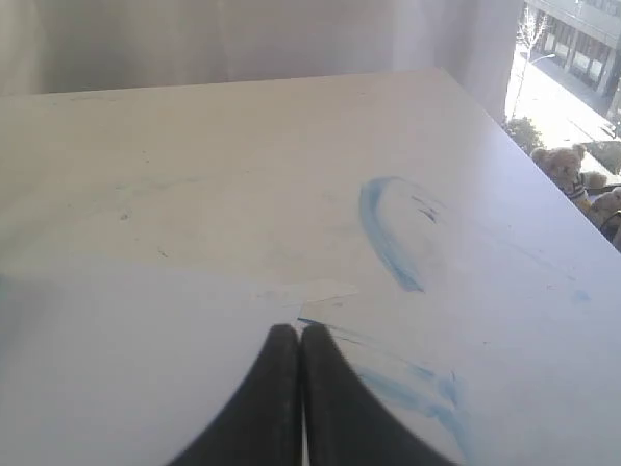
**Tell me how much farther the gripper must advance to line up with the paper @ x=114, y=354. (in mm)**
~170 mm

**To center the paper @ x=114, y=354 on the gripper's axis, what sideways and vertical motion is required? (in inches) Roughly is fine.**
Left: 4 in; down: 4 in

